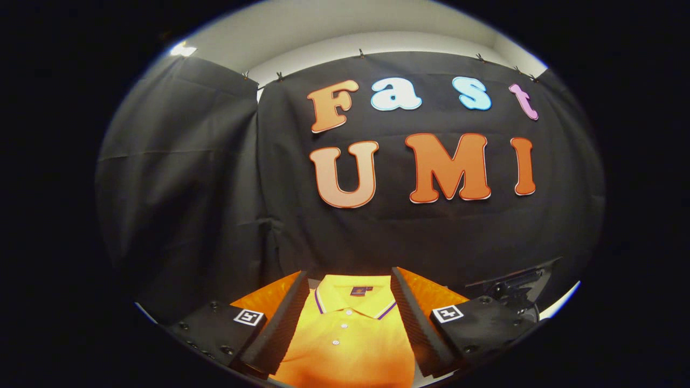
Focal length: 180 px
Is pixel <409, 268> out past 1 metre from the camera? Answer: Nope.
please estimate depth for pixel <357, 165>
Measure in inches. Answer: ~30.7 inches.
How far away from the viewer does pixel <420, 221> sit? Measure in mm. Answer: ~698 millimetres.
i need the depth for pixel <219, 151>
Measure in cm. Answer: ~64.6 centimetres.
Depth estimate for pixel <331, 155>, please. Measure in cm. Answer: ~81.7 centimetres.
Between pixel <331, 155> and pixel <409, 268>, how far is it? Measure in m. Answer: ~0.713 metres.
